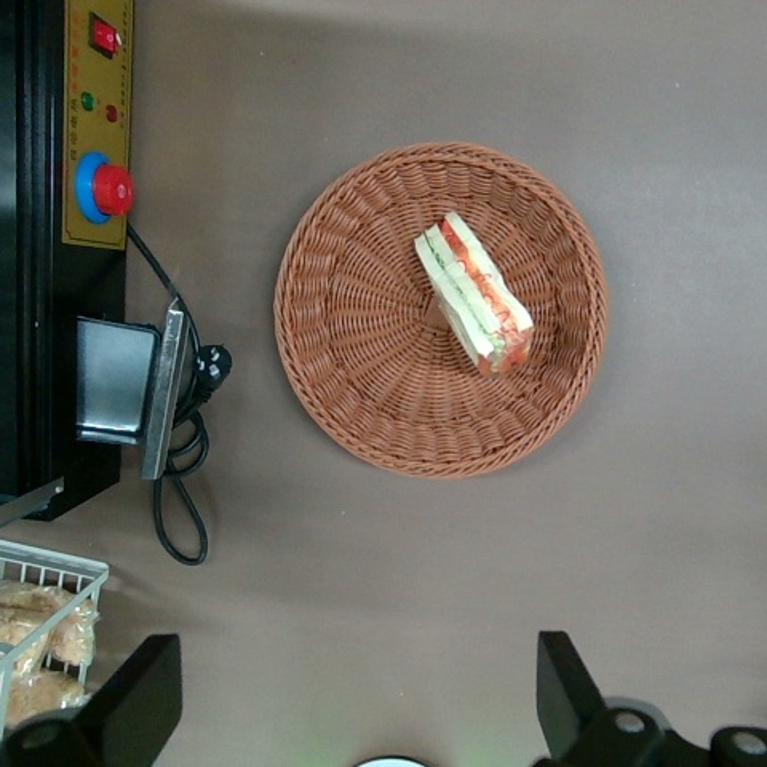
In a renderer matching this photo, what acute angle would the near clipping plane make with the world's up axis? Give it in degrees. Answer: 80 degrees
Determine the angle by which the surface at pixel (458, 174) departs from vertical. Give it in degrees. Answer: 43 degrees
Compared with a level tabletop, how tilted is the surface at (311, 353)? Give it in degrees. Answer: 50 degrees
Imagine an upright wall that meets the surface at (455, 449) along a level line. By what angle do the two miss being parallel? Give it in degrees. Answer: 47 degrees
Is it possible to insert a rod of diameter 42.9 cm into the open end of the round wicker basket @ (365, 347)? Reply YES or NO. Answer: NO
